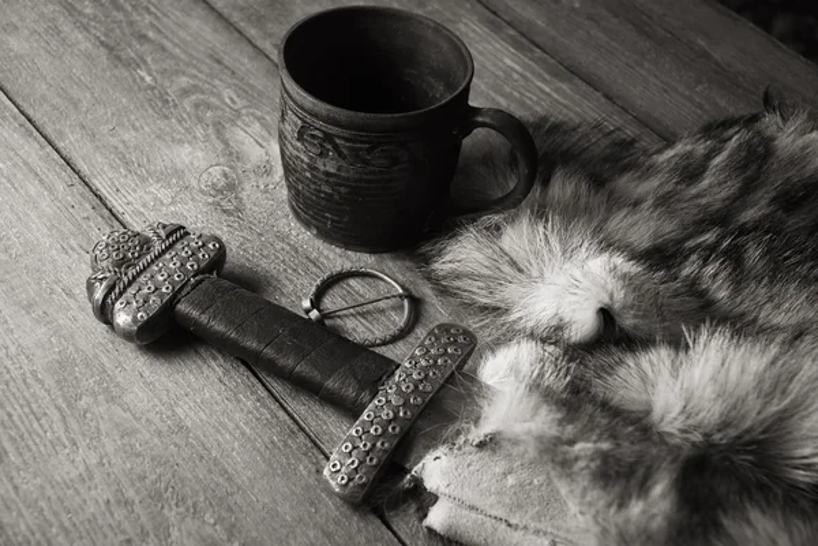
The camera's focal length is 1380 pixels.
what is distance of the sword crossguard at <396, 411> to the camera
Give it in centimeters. Roughly 57.8 cm
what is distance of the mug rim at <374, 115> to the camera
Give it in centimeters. Roughly 61.0 cm
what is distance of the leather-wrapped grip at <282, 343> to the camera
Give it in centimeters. Roughly 60.5 cm
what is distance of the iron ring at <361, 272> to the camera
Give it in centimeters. Roughly 66.9 cm
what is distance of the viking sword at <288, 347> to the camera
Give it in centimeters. Roughly 60.4 cm
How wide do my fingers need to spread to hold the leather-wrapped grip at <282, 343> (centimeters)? Roughly 2.7 cm
